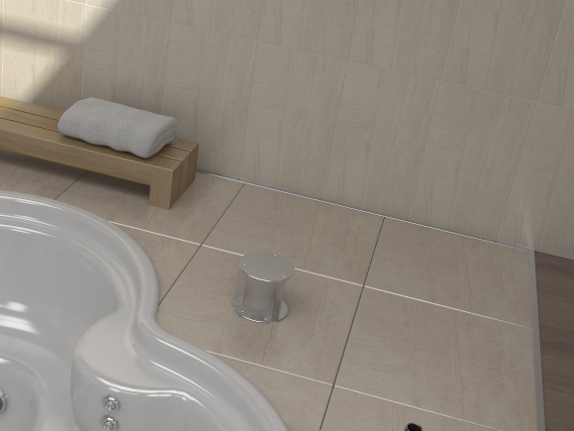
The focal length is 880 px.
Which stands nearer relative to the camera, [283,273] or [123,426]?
[123,426]

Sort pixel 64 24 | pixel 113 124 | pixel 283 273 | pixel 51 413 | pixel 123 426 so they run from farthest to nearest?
1. pixel 64 24
2. pixel 113 124
3. pixel 51 413
4. pixel 283 273
5. pixel 123 426

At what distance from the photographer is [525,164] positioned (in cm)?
283

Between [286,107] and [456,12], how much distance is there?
2.08 ft

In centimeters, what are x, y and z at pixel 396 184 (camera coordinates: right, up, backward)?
(37, 10, -296)

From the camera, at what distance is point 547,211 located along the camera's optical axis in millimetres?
2880

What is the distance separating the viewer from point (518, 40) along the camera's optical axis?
2.68 m

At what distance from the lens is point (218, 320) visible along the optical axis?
2.29 meters

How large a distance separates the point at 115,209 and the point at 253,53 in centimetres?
68

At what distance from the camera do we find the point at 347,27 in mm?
2776

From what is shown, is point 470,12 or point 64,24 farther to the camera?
point 64,24

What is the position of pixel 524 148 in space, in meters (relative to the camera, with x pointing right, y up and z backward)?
(0.76, 0.22, -2.81)

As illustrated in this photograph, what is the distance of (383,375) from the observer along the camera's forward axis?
2.19 meters

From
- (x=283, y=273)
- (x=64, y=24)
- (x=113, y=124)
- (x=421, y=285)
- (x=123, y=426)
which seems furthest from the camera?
(x=64, y=24)

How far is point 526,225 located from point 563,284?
9.8 inches

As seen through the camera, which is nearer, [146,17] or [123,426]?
[123,426]

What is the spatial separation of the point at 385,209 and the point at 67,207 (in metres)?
1.06

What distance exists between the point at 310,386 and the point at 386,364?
0.78 ft

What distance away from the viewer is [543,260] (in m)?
2.90

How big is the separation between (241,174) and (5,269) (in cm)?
86

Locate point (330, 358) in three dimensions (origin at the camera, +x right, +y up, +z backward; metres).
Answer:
(0.11, -0.36, -2.22)

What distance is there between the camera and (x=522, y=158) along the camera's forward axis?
9.27 feet

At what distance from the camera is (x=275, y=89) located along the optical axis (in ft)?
9.57
